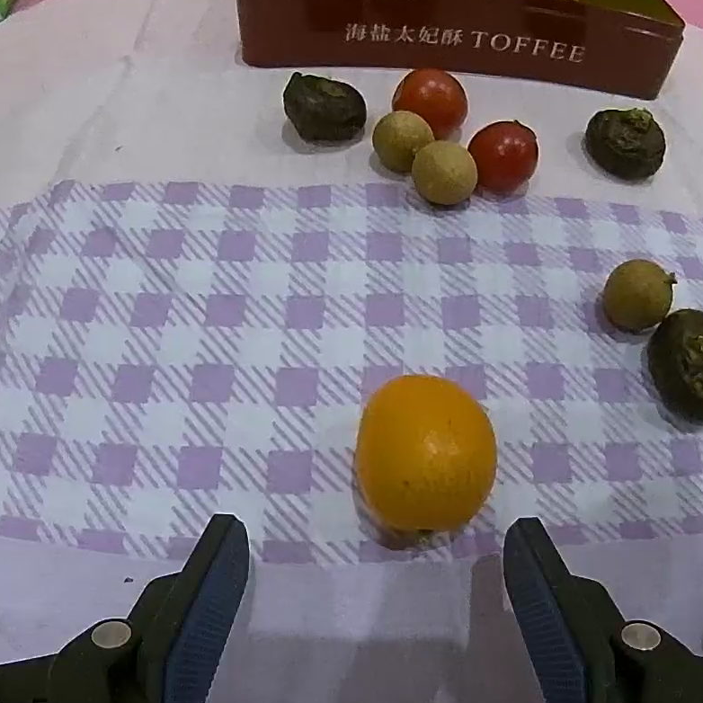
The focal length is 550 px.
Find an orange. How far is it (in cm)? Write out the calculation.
Location: (425, 464)
Edges: (403, 376), (444, 533)
Apparent span = sqrt((444 - 403)^2 + (533 - 376)^2) = 162 px
Physical span: about 3.9 cm
Depth = focal length * physical span / apparent span = 550 * 3.9 / 162 = 13.2 cm
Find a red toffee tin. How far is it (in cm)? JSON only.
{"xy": [461, 44], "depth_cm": 22.9}
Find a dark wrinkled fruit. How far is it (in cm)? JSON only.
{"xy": [699, 363], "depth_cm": 15.0}
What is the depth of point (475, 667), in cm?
12.6
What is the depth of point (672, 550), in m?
0.142
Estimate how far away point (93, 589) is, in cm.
12.7
